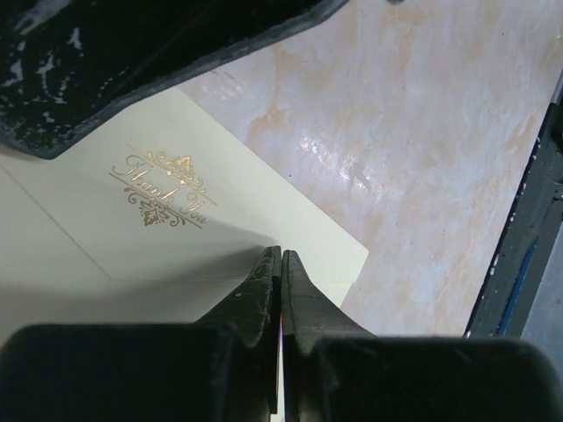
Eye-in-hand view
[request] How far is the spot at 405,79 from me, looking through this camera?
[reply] 0.187 meters
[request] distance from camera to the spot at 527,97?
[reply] 0.282 meters
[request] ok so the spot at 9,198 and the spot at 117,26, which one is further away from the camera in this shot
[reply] The spot at 9,198
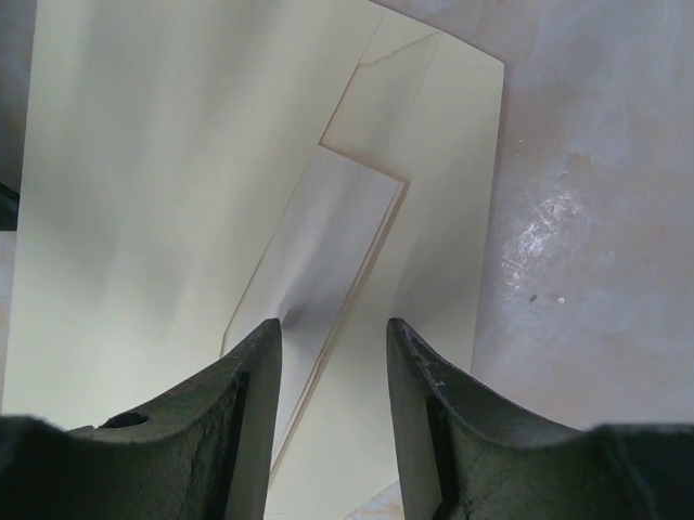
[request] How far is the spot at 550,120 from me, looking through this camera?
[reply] 0.121 meters
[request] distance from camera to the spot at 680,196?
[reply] 0.121 meters
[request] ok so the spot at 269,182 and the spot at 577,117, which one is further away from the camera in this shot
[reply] The spot at 269,182
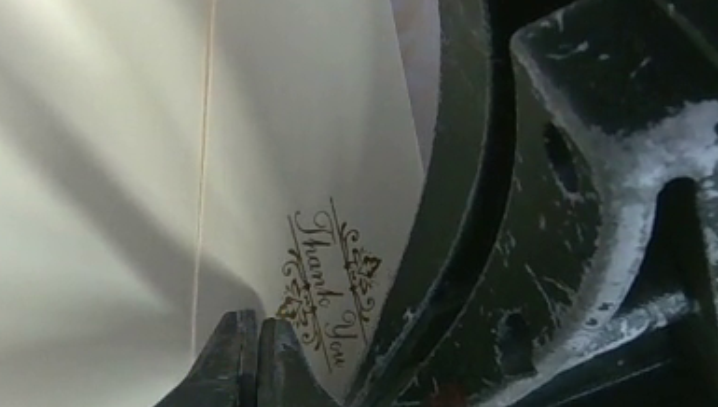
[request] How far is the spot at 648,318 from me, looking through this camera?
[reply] 0.099 meters
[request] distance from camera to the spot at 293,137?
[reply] 0.151 meters
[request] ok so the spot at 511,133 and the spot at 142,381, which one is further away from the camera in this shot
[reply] The spot at 142,381
